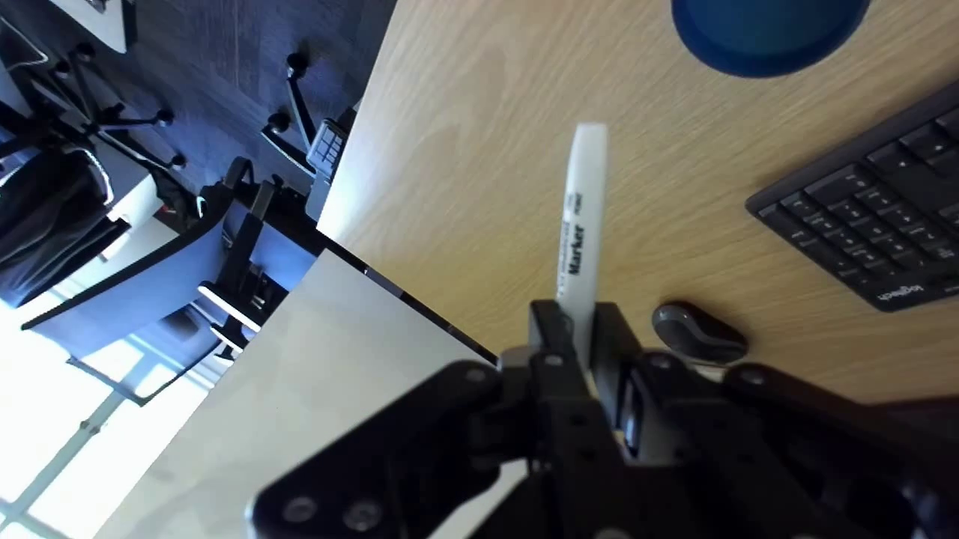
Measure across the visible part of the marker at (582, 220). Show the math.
Actual size ~ 5.7 cm
Edge pixels: (573, 322), (591, 123)
Apparent size = sqrt((591 - 573)**2 + (322 - 123)**2) = 200 px
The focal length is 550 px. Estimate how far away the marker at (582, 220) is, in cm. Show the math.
Distance from the camera = focal length * actual size / apparent size = 550 * 5.7 / 200 = 15.7 cm
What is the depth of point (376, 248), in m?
0.821
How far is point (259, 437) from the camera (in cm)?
88.3
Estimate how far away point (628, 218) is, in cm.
51.1
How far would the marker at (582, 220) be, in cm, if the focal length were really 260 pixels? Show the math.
Distance from the camera = focal length * actual size / apparent size = 260 * 5.7 / 200 = 7.4 cm
